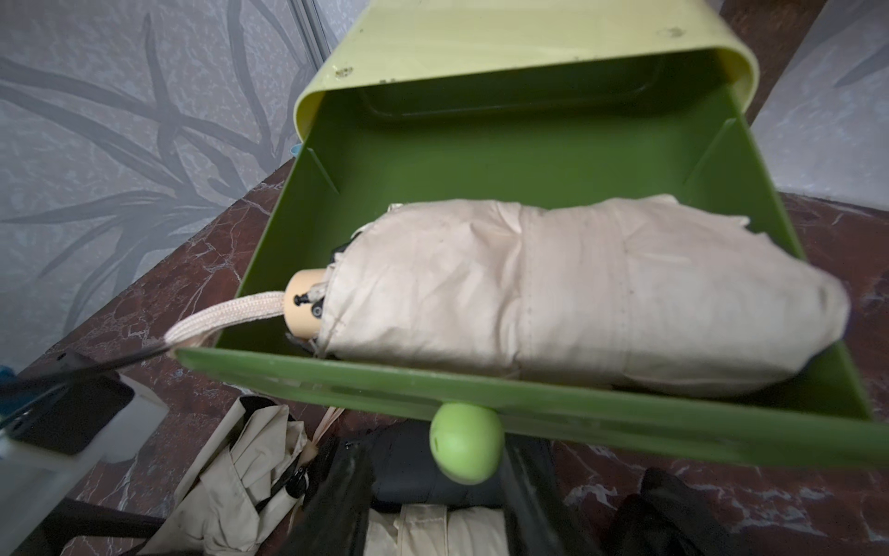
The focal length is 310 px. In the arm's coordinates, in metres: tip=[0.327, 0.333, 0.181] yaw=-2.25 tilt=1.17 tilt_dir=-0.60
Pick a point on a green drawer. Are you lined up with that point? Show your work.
Green drawer: at (577, 394)
Where the gripper would land if lowered straight down: (436, 458)
Offset right in the picture: about 0.038 m
Offset up in the picture: about 0.005 m
Picture right, in the arm's axes = (cos(yaw), sin(yaw)) = (cos(-2.25), sin(-2.25)) = (-0.628, -0.778)
Picture up, in the arm's axes = (-sin(yaw), cos(yaw)) = (0.778, -0.628)
Move = offset right * picture right + offset up * picture up = 0.038 * (-0.628, -0.778) + 0.005 * (0.778, -0.628) = (-0.020, -0.033) m
New position = tip + move = (0.327, 0.333) + (-0.020, -0.033) = (0.307, 0.300) m
Length of the move = sqrt((-0.020)^2 + (-0.033)^2) = 0.039 m
Lined up (within 0.02 m)? 0.039 >= 0.02, so no
